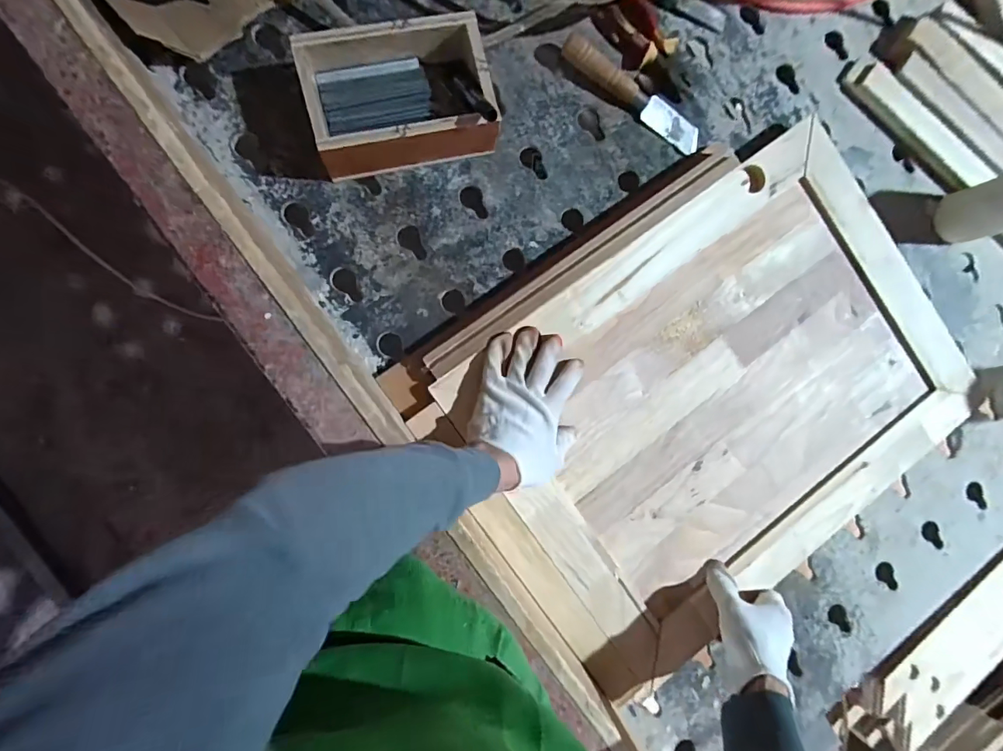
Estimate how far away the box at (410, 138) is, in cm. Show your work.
Edge pixels: (306, 111), (491, 77)
True size ≈ 20.1 cm
Size in the image = √((491 − 306)² + (111 − 77)²) = 188 px
Focal length ≈ 470 px
Distance = focal length × true size ÷ size in the image = 470 × 20.1 ÷ 188 = 50.2 cm
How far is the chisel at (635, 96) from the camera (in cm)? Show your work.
Edge pixels: (563, 42), (697, 147)
True size ≈ 20.2 cm
Size in the image = √((697 − 563)² + (147 − 42)²) = 170 px
Distance = focal length × true size ÷ size in the image = 470 × 20.2 ÷ 170 = 55.8 cm
